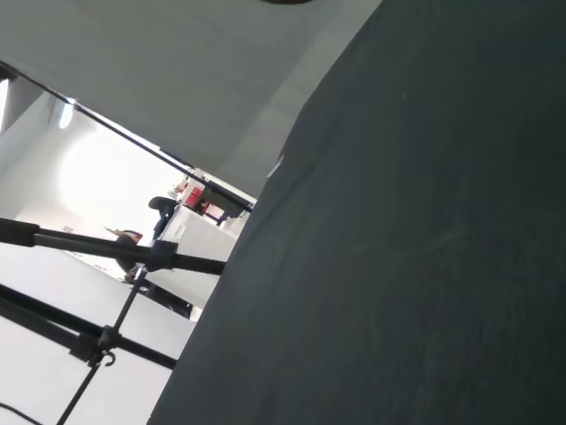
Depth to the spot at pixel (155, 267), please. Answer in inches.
Maybe 30.5in.

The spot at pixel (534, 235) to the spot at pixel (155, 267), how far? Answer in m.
My estimate is 0.637m.

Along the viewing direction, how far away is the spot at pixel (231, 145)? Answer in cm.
Looks like 241.9cm.

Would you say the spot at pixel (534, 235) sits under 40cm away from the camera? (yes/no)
yes

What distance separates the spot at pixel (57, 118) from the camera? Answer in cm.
The camera is 694.4cm from the spot at pixel (57, 118).

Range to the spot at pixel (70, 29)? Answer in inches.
It's roughly 83.8in from the lens.

